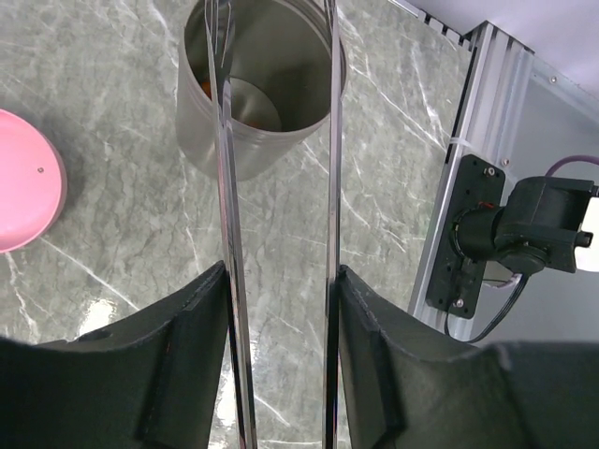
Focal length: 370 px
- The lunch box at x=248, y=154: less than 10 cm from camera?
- No.
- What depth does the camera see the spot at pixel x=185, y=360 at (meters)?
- 0.09 m.
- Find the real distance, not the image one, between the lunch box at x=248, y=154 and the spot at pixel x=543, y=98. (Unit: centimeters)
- 49 cm.
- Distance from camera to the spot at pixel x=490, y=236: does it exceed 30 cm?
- Yes.
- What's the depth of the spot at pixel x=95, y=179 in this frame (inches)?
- 13 in.
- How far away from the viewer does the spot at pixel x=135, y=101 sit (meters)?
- 0.34 m.
